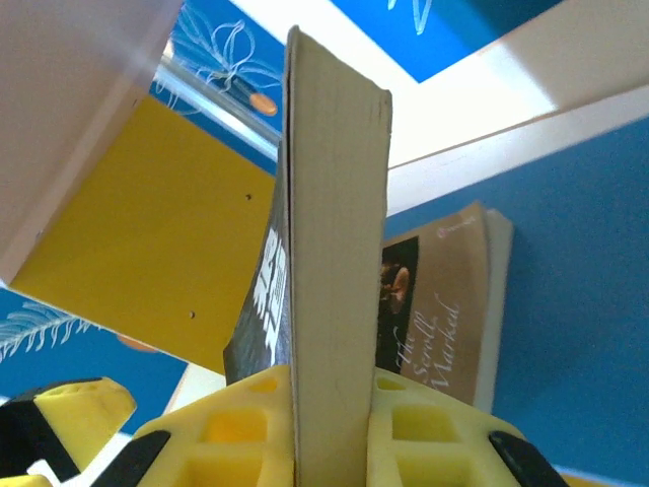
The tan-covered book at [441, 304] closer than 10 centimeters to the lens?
No
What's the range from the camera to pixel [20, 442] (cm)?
About 24.9 centimeters
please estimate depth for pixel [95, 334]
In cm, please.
About 71.1 centimeters
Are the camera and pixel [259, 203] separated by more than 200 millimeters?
Yes
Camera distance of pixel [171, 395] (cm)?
About 76.7 centimeters
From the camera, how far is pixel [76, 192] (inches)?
About 12.4 inches
